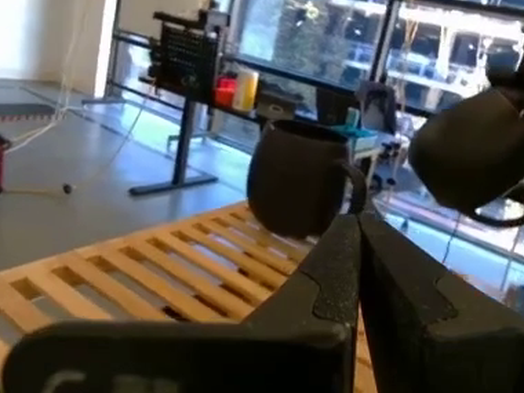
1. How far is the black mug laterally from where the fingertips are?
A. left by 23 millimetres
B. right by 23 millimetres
A
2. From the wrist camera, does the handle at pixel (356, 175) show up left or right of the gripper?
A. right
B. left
A
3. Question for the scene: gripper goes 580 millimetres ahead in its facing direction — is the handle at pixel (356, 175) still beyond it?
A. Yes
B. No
B
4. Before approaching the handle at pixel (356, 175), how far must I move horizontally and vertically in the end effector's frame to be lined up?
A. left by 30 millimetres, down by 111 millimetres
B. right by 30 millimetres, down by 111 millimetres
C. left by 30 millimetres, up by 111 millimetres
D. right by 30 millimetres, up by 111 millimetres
B
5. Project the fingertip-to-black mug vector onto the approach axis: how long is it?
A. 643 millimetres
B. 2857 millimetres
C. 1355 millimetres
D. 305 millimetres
D
